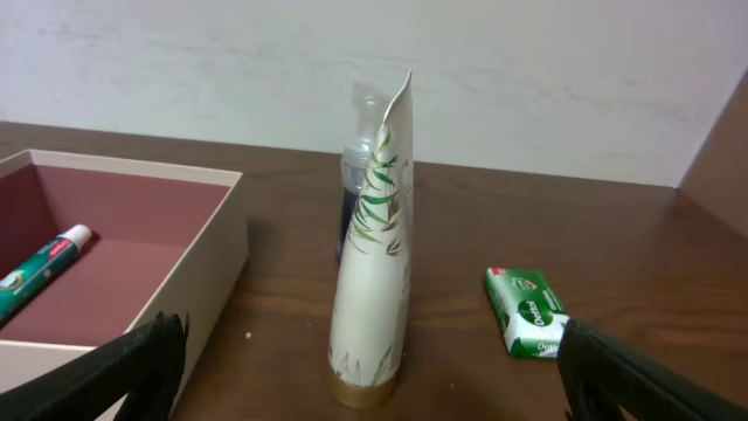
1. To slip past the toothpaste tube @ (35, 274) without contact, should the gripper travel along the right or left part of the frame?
right
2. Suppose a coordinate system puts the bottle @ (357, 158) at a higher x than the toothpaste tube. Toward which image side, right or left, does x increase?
right
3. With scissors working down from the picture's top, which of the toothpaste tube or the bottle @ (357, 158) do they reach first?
the bottle
